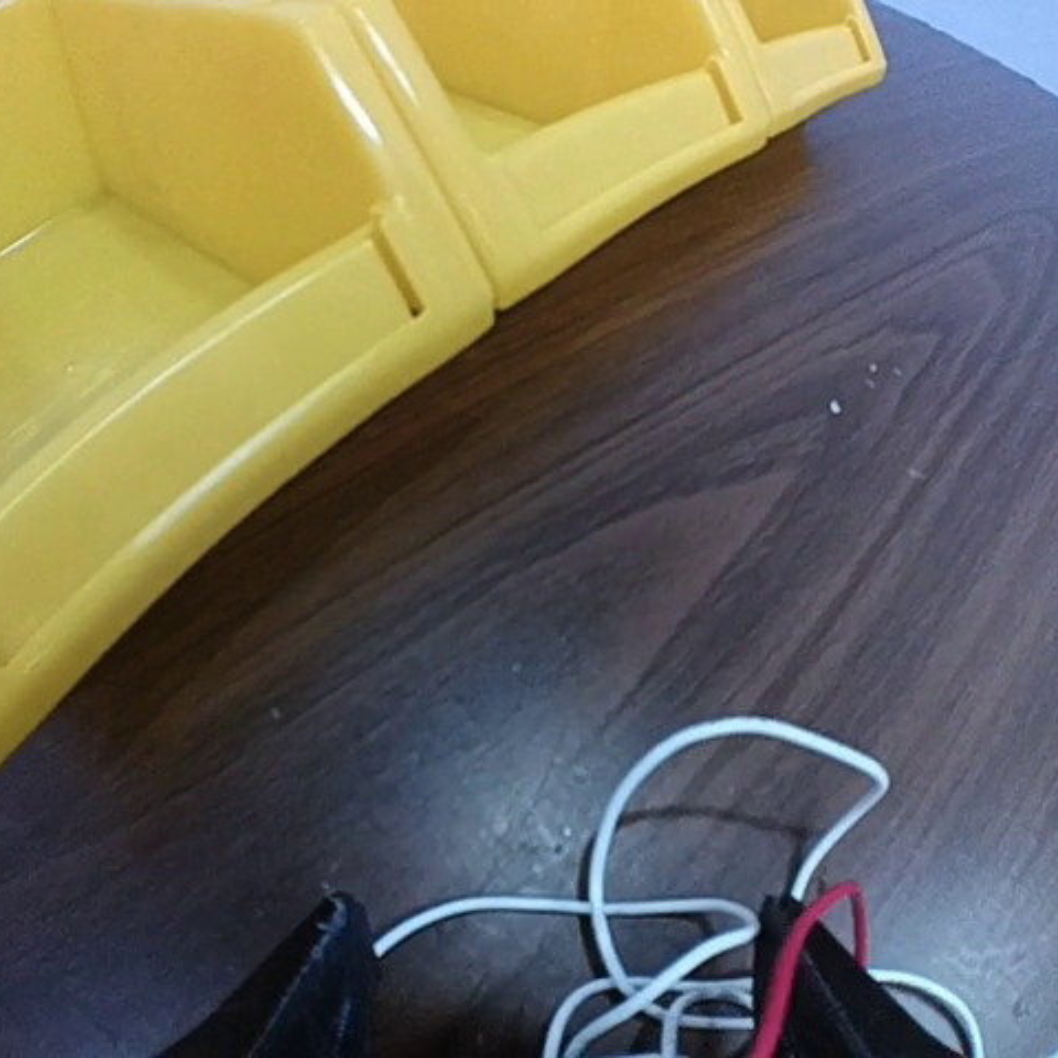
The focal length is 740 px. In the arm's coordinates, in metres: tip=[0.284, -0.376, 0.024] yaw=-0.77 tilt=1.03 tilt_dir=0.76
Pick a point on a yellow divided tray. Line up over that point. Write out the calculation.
Yellow divided tray: at (150, 243)
Where the gripper would land: (555, 943)
Offset right in the picture ≈ -0.118 m
Offset up in the picture ≈ 0.162 m
Picture right, in the arm's axes = (cos(yaw), sin(yaw)) = (cos(-0.77), sin(-0.77)) = (0.718, -0.696)
Picture up, in the arm's axes = (-sin(yaw), cos(yaw)) = (0.696, 0.718)
Move = offset right × picture right + offset up × picture up = -0.118 × (0.718, -0.696) + 0.162 × (0.696, 0.718) = (0.028, 0.198) m
New position = tip + move = (0.284, -0.376) + (0.028, 0.198) = (0.312, -0.178) m
Distance to move = √(0.028² + 0.198²) = 0.200 m
Already lined up (within 0.02 m)? 0.200 ≥ 0.02, so no
